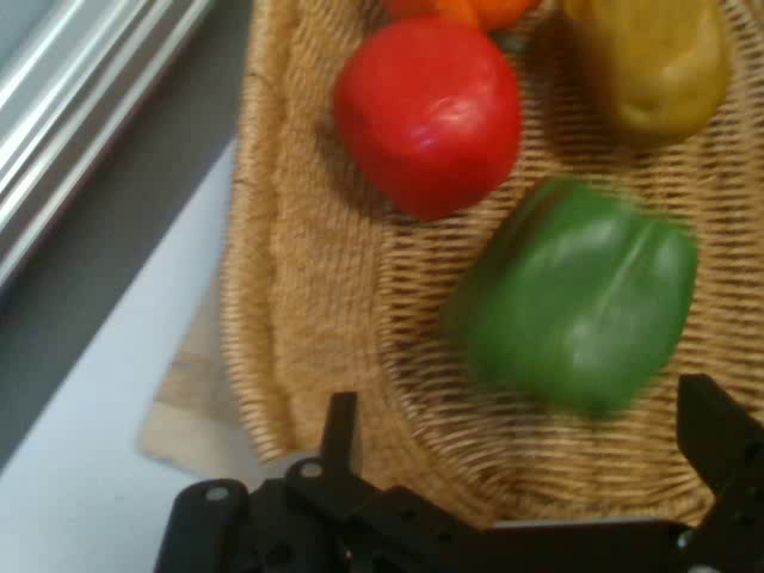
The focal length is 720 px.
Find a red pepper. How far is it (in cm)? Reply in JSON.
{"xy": [429, 110], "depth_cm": 26.3}
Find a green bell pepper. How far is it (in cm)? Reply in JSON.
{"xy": [575, 294], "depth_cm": 23.3}
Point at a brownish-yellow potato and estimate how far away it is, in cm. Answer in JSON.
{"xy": [653, 66], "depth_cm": 27.8}
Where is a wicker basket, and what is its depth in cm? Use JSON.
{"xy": [299, 276], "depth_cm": 28.7}
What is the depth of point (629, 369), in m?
0.232
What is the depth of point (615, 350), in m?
0.230
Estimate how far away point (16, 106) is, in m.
0.373
